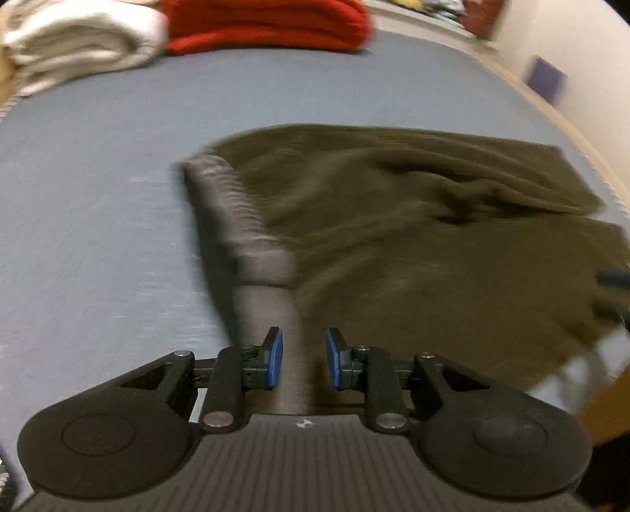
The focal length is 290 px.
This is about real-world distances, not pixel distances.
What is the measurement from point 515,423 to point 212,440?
7.1cm

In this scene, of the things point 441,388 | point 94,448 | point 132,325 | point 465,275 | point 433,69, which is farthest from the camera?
point 433,69

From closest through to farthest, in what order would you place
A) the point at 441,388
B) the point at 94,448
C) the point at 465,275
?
1. the point at 94,448
2. the point at 441,388
3. the point at 465,275

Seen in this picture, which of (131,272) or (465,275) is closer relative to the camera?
(131,272)

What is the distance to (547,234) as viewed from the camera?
0.350 metres

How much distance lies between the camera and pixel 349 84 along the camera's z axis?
1.813ft

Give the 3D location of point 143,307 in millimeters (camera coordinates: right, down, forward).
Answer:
(-145, 40, 231)

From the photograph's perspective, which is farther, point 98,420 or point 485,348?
point 485,348

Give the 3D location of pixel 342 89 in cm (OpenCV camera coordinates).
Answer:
(7.3, -35.7, 52.8)

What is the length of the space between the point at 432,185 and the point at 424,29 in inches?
53.10

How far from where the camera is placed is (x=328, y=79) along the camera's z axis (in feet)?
1.809

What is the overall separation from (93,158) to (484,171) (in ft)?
1.927

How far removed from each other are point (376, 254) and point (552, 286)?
0.278 metres

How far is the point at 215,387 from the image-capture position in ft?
0.247

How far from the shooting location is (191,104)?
43.6 centimetres

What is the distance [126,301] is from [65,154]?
0.335 meters

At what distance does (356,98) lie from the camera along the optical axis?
1.680 feet

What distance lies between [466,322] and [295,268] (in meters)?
0.175

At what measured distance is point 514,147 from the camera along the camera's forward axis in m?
0.503

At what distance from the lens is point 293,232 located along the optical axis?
11.02 inches

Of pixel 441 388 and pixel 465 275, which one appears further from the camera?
pixel 465 275

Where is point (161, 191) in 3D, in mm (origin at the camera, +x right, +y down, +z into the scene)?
(-172, -85, 311)

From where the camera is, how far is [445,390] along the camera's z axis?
0.070 meters
